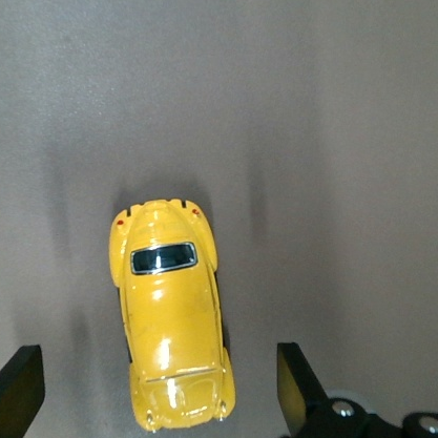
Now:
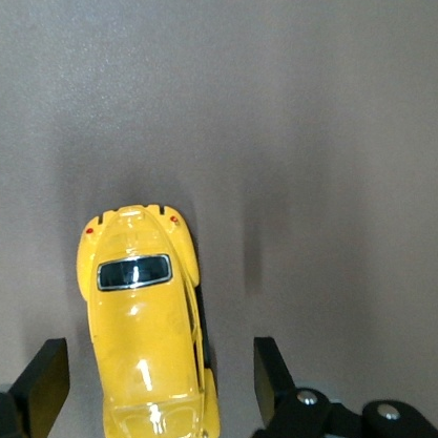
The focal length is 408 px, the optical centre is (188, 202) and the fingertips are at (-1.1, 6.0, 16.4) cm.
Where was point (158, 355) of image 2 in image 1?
[186, 331]
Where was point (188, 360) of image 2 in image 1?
[212, 336]
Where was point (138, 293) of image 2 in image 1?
[167, 276]
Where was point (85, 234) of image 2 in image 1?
[116, 226]
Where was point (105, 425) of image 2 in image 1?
[133, 398]
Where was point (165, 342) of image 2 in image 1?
[192, 319]
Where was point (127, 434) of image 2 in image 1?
[154, 405]
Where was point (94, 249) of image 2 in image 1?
[125, 239]
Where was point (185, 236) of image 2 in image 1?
[205, 227]
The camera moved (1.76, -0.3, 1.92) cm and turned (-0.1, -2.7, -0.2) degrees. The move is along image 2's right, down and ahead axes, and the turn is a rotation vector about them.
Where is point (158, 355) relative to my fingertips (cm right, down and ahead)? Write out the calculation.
Same point in image 1: (186, 331)
Lens distortion: small
Without the rotation = (186, 331) rotated by (0.1, 2.7, 0.2) degrees = (205, 330)
Disparity in x = 205 − 158 = 47 px
Pixels from centre = 205 − 188 = 17 px
Depth = (focal length × move right − pixels from centre × move ahead) ÷ disparity = (408 × 1.76 − 17 × 1.92) ÷ 47 = (718.08 − 32.64) ÷ 47 = 685.44 ÷ 47 = 14.6 cm
Right of the camera = (x − centre x) × depth ÷ focal length = (158 − 188) × 14.6 ÷ 408 = -1.1 cm
Down from the camera = (y − centre y) × depth ÷ focal length = (355 − 202) × 14.6 ÷ 408 = 5.5 cm
Offset = (right, down, depth) − fingertips = (-1.1, 5.5, 14.6) − (-1.1, 6.0, 16.4) = (0.0, -0.5, -1.8) cm
Between the fingers? yes
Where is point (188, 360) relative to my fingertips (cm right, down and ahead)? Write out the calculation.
Same point in image 1: (212, 336)
Lens distortion: small
Without the rotation = (212, 336) rotated by (0.1, 2.7, 0.2) degrees = (231, 336)
Disparity in x = 231 − 188 = 43 px
Pixels from centre = 231 − 188 = 43 px
Depth = (focal length × move right − pixels from centre × move ahead) ÷ disparity = (408 × 1.76 − 43 × 1.92) ÷ 43 = (718.08 − 82.56) ÷ 43 = 635.52 ÷ 43 = 14.8 cm
Right of the camera = (x − centre x) × depth ÷ focal length = (188 − 188) × 14.8 ÷ 408 = 0.0 cm
Down from the camera = (y − centre y) × depth ÷ focal length = (360 − 202) × 14.8 ÷ 408 = 5.7 cm
Offset = (right, down, depth) − fingertips = (0.0, 5.7, 14.8) − (-1.1, 6.0, 16.4) = (1.1, -0.3, -1.6) cm
Between the fingers? yes
